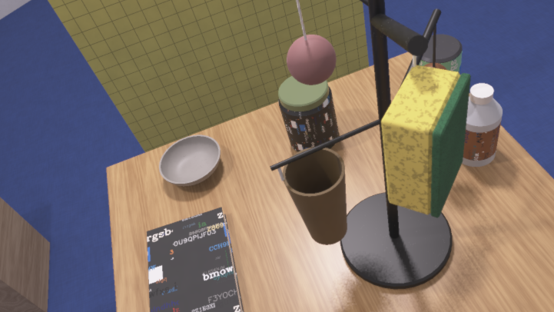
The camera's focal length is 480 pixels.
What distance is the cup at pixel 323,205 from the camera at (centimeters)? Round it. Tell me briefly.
About 49 cm from the camera.

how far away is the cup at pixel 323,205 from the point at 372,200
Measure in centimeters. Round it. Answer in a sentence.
I get 25 cm.

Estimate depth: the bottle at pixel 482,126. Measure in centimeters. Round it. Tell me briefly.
67 cm or so.

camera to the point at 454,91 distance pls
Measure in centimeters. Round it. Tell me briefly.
About 30 cm.

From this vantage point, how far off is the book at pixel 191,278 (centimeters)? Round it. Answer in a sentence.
The book at pixel 191,278 sits about 69 cm away.

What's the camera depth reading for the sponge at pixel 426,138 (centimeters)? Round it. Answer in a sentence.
Its depth is about 29 cm.

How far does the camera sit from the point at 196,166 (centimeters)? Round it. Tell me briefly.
Roughly 87 cm.

